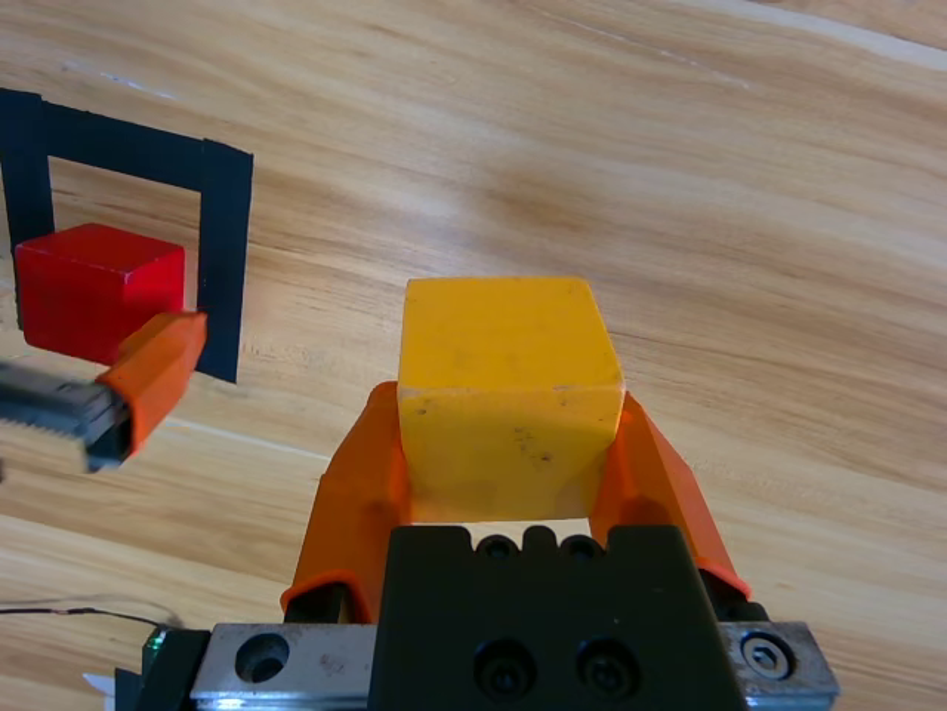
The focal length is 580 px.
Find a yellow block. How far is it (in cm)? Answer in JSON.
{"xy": [511, 384], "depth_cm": 10.8}
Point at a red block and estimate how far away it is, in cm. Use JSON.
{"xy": [93, 282], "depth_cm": 20.4}
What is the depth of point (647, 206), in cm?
21.6
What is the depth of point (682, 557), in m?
0.077
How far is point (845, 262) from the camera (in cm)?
21.9
